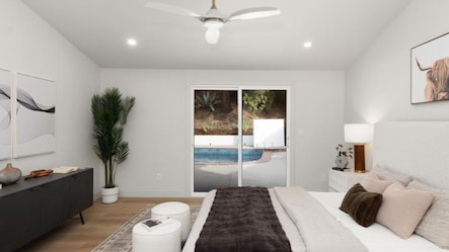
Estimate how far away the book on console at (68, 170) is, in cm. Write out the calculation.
Opposite edges: (52, 169), (80, 169)
Physical span ≈ 35.5 cm
Span in pixels = 80 − 52 = 28 px
Focal length ≈ 270 px
Distance from the camera = focal length × physical span / span in pixels = 270 × 35.5 / 28 = 342.3 cm
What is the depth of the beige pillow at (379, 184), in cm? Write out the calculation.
Opposite edges: (359, 182), (394, 182)
Physical span ≈ 35.1 cm
Span in pixels = 394 − 359 = 35 px
Distance from the camera = focal length × physical span / span in pixels = 270 × 35.1 / 35 = 270.8 cm
